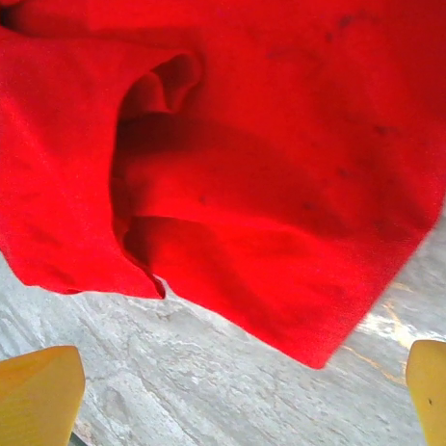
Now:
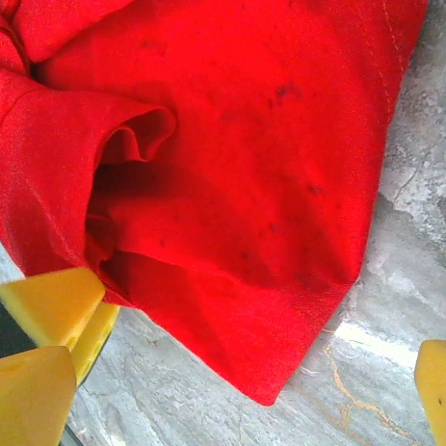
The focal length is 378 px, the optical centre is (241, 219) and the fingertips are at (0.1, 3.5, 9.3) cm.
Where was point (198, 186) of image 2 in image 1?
[233, 137]
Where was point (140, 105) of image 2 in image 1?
[156, 50]
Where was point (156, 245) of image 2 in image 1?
[194, 203]
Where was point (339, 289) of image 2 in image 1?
[416, 235]
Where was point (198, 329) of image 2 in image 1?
[236, 295]
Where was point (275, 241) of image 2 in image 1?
[348, 187]
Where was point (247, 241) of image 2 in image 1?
[308, 191]
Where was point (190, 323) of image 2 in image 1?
[224, 289]
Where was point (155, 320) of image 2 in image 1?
[179, 290]
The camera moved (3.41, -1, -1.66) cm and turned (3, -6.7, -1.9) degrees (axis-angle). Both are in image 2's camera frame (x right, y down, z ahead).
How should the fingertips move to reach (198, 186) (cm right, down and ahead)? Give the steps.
In image 1: (233, 137)
Lens distortion: small
Corrected for the turn = (233, 137) rotated by (-3, 6.7, 1.9) degrees = (280, 158)
Parallax in x = 280 - 198 = 82 px
Pixels from centre = 280 - 241 = 39 px
Depth = (focal length * move right - pixels from centre * move ahead) / parallax = (378 * 3.41 - 39 * (-1.66)) / 82 = (1288.98 - (-64.74)) / 82 = 1353.72 / 82 = 16.5 cm
Right of the camera = (x - centre x) * depth / focal length = (198 - 241) * 16.5 / 378 = -1.9 cm
Down from the camera = (y - centre y) * depth / focal length = (186 - 219) * 16.5 / 378 = -1.4 cm
Offset = (right, down, depth) - fingertips = (-1.9, -1.4, 16.5) - (0.1, 3.5, 9.3) = (-2.0, -4.9, 7.2) cm
Is that point where the fingertips would close? no
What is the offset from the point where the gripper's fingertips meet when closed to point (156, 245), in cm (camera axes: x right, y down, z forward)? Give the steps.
In image 1: (194, 203)
Lens distortion: small
Corrected for the turn = (194, 203) rotated by (-3, 6.7, 1.9) degrees = (239, 222)
Parallax in x = 239 - 156 = 83 px
Pixels from centre = 239 - 241 = -2 px
Depth = (focal length * move right - pixels from centre * move ahead) / parallax = (378 * 3.41 - (-2) * (-1.66)) / 83 = (1288.98 - 3.32) / 83 = 1285.66 / 83 = 15.5 cm
Right of the camera = (x - centre x) * depth / focal length = (156 - 241) * 15.5 / 378 = -3.5 cm
Down from the camera = (y - centre y) * depth / focal length = (245 - 219) * 15.5 / 378 = 1.1 cm
Offset = (right, down, depth) - fingertips = (-3.5, 1.1, 15.5) - (0.1, 3.5, 9.3) = (-3.6, -2.4, 6.2) cm
Is that point where the fingertips would close? no
